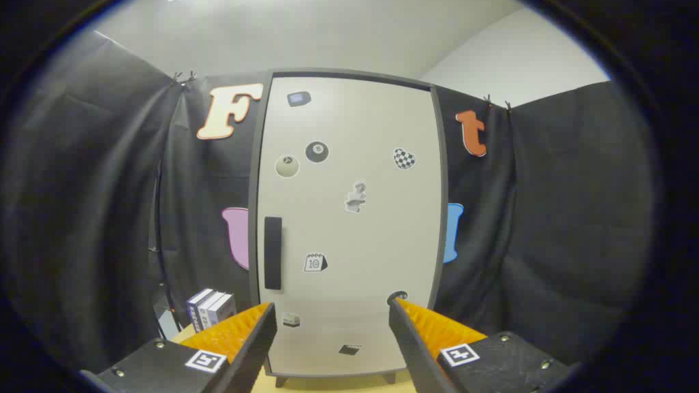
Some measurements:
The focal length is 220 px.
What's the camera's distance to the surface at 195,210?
78.3 cm.
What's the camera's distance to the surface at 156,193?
71.4 cm.
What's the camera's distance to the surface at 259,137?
40.4 cm.
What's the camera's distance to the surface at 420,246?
41.9 cm.
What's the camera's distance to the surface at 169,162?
74.4 cm.
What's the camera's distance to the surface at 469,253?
94.2 cm.
